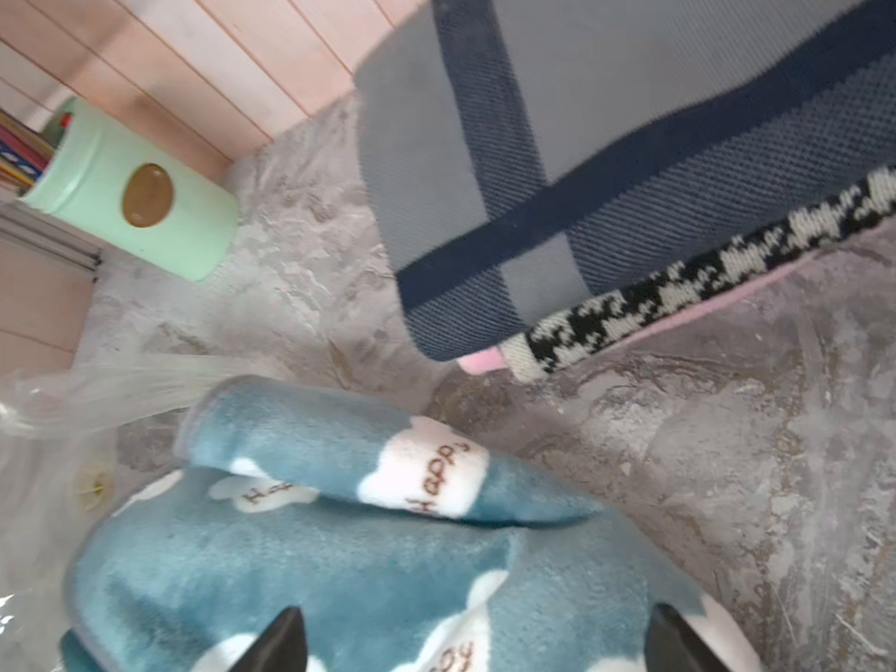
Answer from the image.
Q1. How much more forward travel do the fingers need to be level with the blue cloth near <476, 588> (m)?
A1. 0.075 metres.

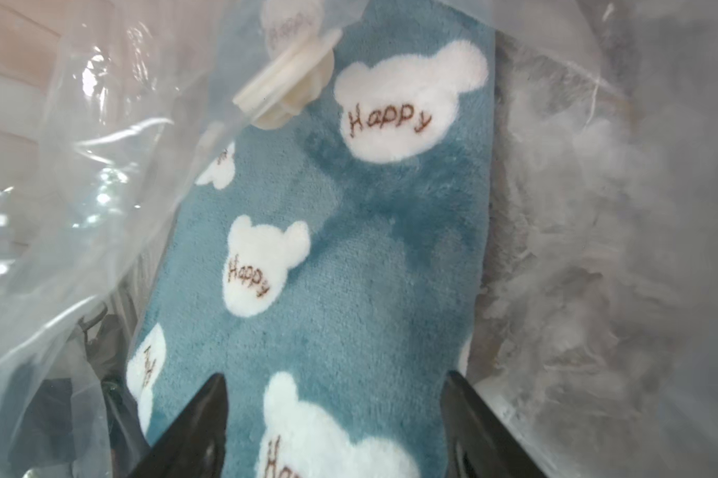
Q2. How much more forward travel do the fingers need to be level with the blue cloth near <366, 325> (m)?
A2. 0.046 metres.

